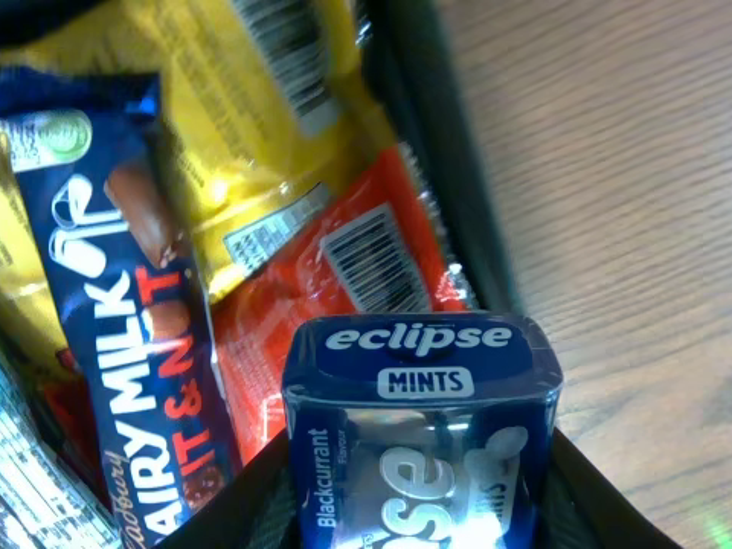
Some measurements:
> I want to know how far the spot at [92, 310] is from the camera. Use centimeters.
I'd estimate 11 cm.
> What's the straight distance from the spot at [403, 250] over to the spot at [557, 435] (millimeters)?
Somewhere around 62 mm.
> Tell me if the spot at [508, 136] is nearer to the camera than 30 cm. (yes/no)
yes
